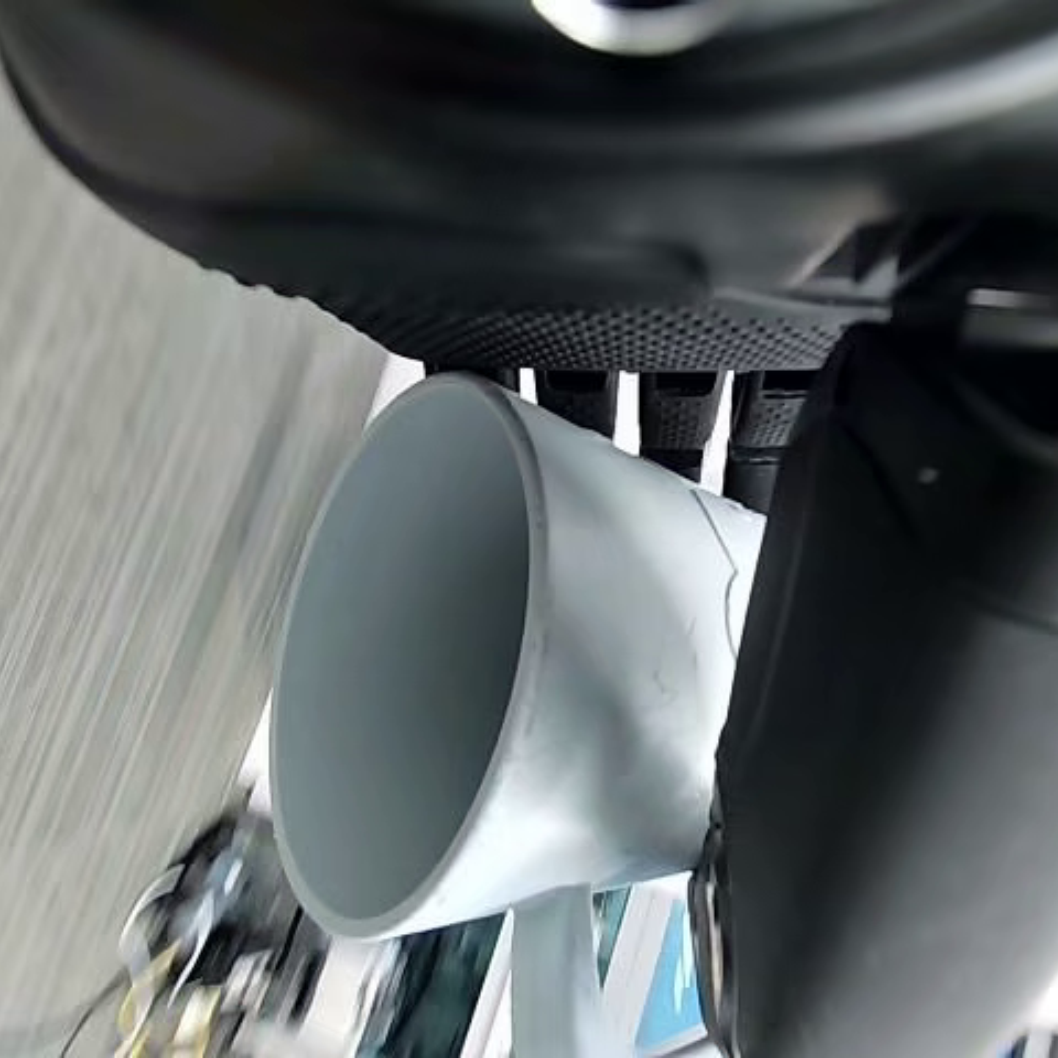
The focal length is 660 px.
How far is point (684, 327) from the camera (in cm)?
7.6
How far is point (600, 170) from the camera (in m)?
0.042
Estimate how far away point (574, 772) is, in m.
0.077
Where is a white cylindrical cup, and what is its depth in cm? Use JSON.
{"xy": [547, 684], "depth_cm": 7.1}
